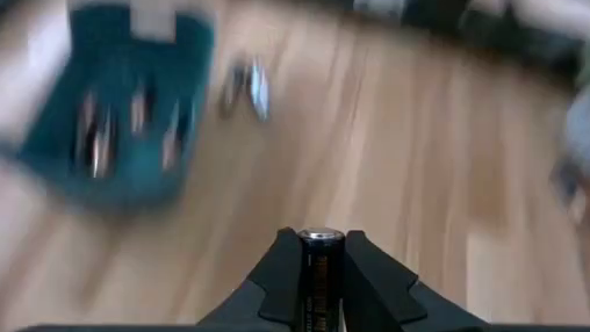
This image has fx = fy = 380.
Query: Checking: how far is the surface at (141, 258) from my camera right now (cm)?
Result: 23.0cm.
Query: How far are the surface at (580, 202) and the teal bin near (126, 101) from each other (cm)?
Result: They're about 37.3cm apart.
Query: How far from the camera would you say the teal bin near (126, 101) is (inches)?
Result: Maybe 11.2in.
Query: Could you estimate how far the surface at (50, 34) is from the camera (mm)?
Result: That's 324mm.
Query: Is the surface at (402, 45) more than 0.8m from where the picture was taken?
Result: nope
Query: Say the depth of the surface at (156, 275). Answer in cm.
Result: Depth: 22.6cm.
